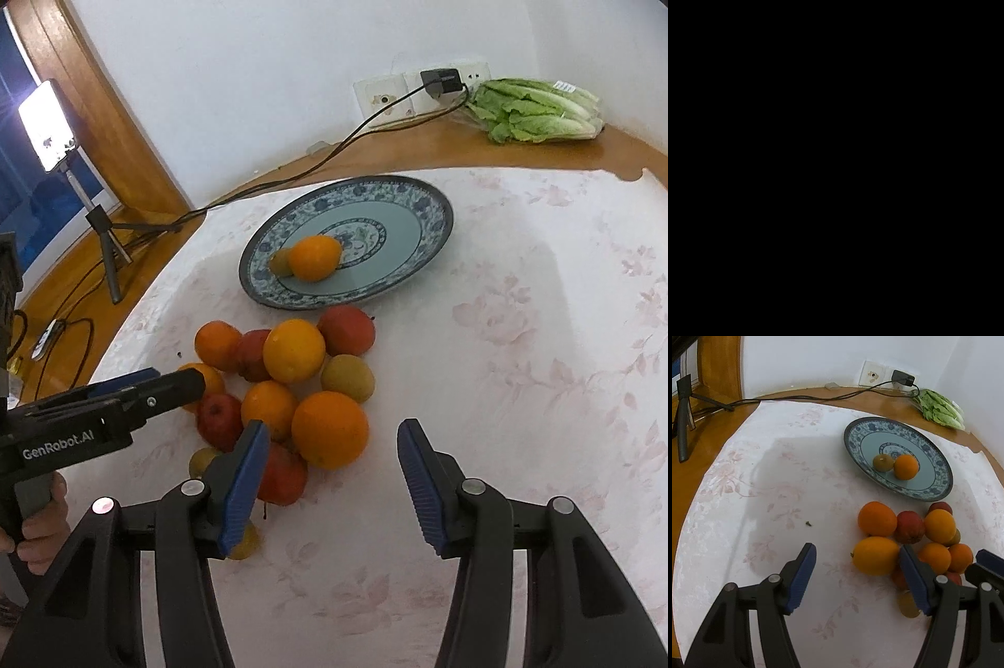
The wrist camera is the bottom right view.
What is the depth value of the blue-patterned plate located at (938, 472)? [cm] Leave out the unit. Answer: 23.2
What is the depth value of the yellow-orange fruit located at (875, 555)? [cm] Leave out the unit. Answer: 11.6
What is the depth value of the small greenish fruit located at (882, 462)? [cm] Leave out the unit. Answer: 18.2
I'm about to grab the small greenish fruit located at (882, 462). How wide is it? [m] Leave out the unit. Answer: 0.025
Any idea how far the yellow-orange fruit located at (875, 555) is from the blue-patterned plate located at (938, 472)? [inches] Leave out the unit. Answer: 7.4
